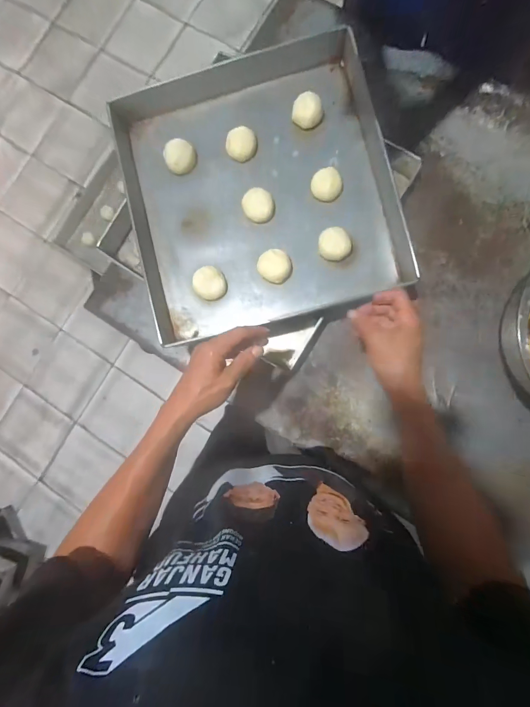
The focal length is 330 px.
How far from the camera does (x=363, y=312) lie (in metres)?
0.474

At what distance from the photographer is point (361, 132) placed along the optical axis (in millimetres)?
614

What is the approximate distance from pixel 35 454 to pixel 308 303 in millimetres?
1533

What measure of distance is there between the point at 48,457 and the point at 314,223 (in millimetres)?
1564

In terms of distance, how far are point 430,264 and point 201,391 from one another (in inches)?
20.39

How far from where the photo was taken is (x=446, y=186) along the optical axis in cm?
65.8

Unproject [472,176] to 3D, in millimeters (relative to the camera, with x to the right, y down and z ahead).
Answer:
(403, -343, 645)

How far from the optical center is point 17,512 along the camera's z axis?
1.465 m

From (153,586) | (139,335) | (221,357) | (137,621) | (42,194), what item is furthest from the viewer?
(42,194)

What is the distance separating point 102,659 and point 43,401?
1.614 m

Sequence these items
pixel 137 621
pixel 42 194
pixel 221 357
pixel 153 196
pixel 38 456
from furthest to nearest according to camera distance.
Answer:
pixel 42 194, pixel 38 456, pixel 153 196, pixel 221 357, pixel 137 621

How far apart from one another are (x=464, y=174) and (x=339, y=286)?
0.342 m

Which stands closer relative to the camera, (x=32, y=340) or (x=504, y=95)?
(x=504, y=95)

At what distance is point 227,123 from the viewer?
63.5 cm

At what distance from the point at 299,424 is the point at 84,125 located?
186.9 cm

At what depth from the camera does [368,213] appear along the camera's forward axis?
609 mm

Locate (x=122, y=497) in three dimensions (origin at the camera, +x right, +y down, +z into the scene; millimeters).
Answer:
(-159, 160, 369)

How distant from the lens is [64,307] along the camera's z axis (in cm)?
154.8

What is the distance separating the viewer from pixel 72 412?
1534 mm

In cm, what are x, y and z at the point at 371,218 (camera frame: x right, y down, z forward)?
(19.5, -24.6, 60.8)

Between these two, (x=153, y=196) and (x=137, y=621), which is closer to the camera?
(x=137, y=621)

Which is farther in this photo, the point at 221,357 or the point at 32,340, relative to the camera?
the point at 32,340

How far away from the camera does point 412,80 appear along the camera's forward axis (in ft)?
2.221
